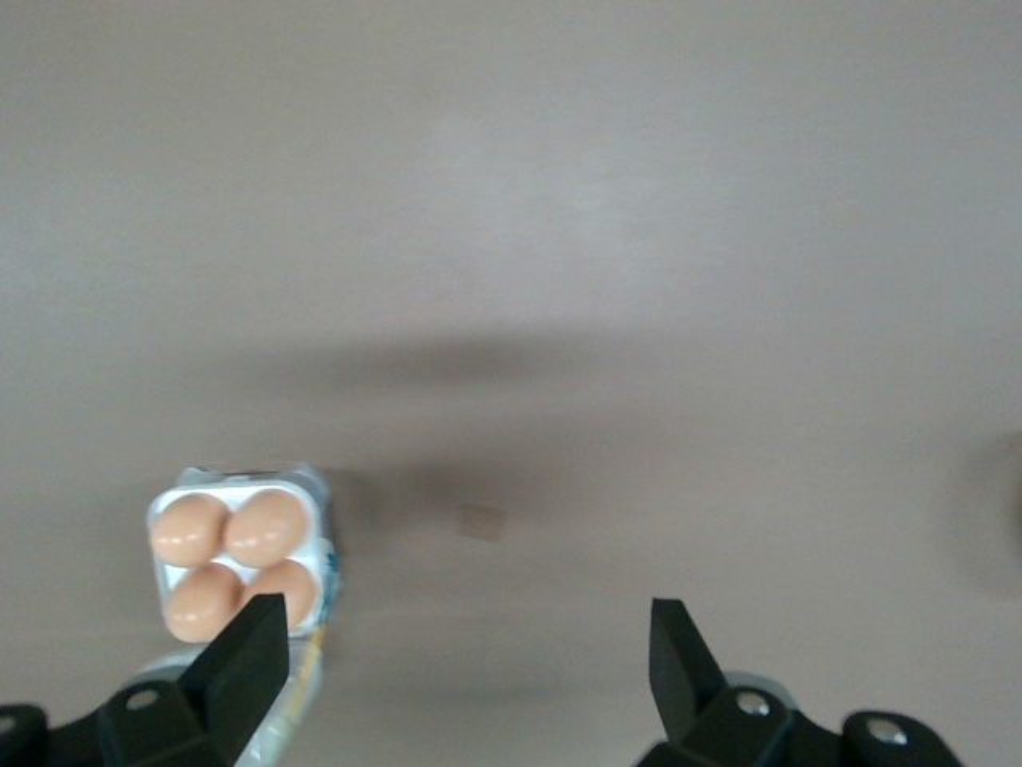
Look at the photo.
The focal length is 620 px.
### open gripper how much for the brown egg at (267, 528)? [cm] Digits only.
5

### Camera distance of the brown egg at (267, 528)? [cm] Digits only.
35

